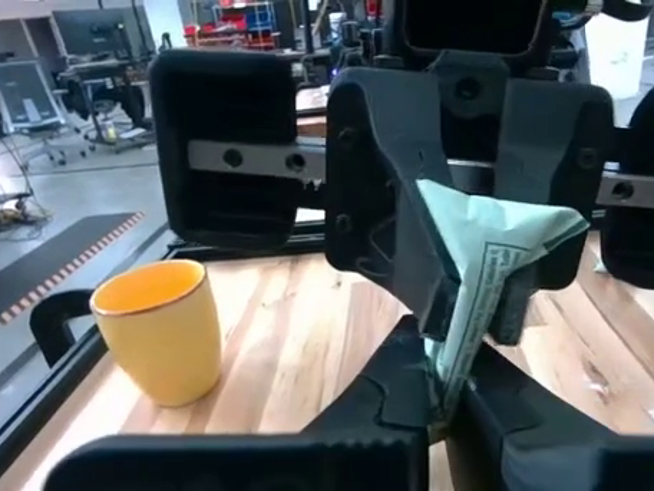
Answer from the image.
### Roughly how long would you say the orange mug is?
123 millimeters

